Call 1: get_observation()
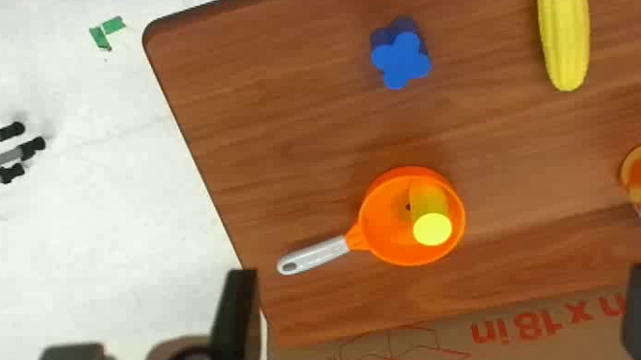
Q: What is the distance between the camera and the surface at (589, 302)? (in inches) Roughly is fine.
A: about 26in
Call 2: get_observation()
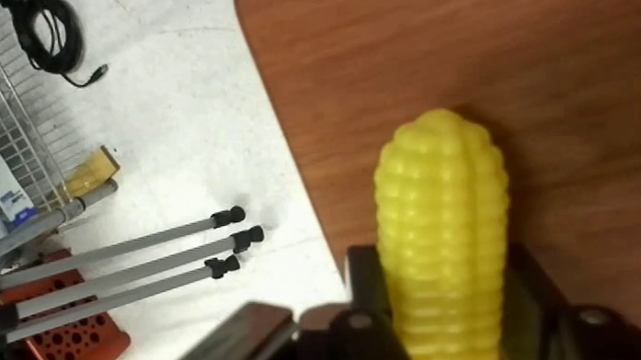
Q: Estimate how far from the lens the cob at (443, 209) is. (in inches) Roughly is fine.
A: about 6in
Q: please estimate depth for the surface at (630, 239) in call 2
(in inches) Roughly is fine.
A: about 6in
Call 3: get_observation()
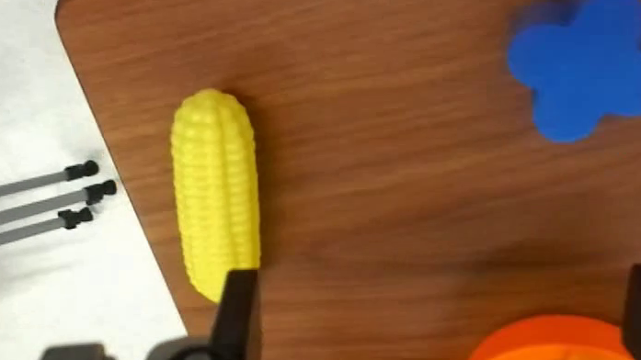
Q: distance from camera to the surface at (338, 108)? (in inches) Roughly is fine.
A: about 10in
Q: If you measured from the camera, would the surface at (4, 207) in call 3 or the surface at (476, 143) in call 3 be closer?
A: the surface at (476, 143) in call 3
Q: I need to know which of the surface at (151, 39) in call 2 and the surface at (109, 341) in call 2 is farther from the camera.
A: the surface at (109, 341) in call 2
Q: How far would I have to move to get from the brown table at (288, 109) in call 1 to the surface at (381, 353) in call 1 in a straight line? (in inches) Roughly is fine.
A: about 12in
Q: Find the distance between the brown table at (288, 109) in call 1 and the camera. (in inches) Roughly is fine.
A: about 22in
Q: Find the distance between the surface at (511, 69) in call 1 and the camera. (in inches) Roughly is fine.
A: about 21in
